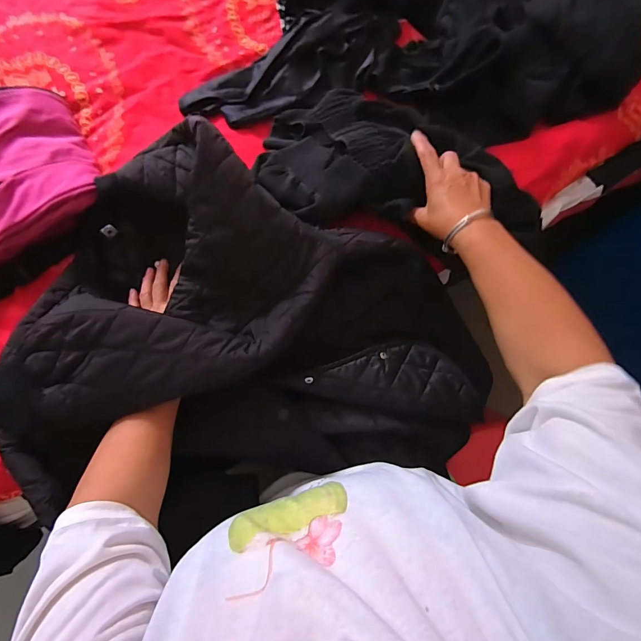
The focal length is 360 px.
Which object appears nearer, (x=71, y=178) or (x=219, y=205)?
(x=219, y=205)

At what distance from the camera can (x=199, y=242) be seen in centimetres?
43.1

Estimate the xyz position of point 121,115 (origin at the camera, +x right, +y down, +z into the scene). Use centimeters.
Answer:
(-32.5, -32.9, 60.1)

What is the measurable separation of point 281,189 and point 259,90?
0.700 ft

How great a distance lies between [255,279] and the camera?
1.450ft

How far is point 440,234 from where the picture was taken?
0.452 m

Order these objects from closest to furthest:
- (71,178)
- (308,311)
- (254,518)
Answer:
(254,518) → (308,311) → (71,178)

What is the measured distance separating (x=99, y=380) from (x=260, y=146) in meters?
0.401

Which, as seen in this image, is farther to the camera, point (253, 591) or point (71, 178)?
point (71, 178)

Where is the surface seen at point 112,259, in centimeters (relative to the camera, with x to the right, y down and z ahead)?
(-29.4, -8.3, 50.1)

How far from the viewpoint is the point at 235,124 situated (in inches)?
22.46

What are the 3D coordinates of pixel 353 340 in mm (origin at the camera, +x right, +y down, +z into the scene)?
(43, 29, 480)

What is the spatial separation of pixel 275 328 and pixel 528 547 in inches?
12.26

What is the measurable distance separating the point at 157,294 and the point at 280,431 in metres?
0.254

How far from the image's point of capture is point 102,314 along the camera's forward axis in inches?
15.03

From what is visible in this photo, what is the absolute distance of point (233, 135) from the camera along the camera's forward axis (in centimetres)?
56.5

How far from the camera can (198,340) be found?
0.393 metres

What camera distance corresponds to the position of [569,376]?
1.054 ft

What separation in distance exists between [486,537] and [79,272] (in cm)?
55.1

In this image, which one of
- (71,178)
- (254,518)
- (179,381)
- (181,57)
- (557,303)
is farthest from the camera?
(181,57)

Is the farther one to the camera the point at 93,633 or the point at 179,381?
the point at 179,381

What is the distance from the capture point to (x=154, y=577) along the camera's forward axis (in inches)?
10.09

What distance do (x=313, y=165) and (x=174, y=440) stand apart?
1.309ft
